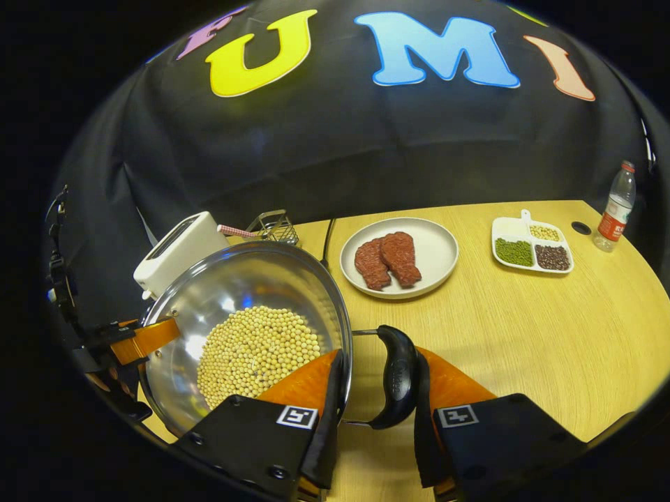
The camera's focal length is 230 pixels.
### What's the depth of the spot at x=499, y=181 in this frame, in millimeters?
Approximately 421mm.

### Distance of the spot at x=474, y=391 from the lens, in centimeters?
Around 6.5cm.

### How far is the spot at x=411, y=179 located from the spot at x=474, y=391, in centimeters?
Around 51.1cm.

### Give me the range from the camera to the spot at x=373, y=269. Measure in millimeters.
Close to 354mm.

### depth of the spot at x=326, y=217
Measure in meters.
It's 0.606m away.

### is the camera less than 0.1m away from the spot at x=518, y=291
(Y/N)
N

